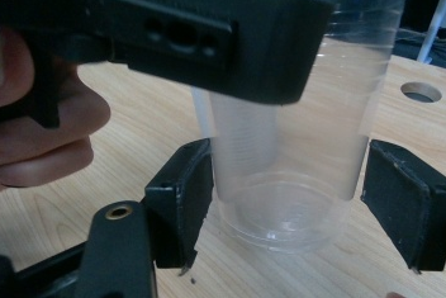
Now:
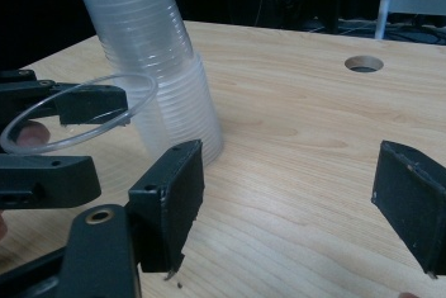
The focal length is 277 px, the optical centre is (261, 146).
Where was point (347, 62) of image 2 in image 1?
[403, 87]
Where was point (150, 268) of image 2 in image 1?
on the gripper
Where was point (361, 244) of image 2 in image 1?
[406, 284]
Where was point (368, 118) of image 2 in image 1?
[421, 153]
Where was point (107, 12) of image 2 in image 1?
hidden
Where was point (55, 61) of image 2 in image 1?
hidden
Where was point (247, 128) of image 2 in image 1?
[299, 142]
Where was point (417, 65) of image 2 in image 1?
out of view
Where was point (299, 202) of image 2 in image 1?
[347, 229]
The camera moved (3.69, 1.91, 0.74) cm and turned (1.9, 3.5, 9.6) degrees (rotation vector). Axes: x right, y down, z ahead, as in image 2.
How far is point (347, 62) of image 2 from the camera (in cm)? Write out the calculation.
Same point in image 1: (403, 87)
Lens distortion: small
Without the rotation = (403, 87) rotated by (-1.9, -3.5, -9.6) degrees = (371, 77)
Parallax in x = 371 - 347 = 24 px
Pixels from centre = 371 - 261 = 110 px
Depth = (focal length · move right - pixels from centre · move ahead) / parallax = (277 · 3.69 - 110 · 0.74) / 24 = (1022.13 - 81.4) / 24 = 940.73 / 24 = 39.2 cm
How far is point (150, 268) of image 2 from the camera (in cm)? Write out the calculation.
Same point in image 1: it moves with the camera, so can't triangulate
Estimated depth ≈ 7.4 cm
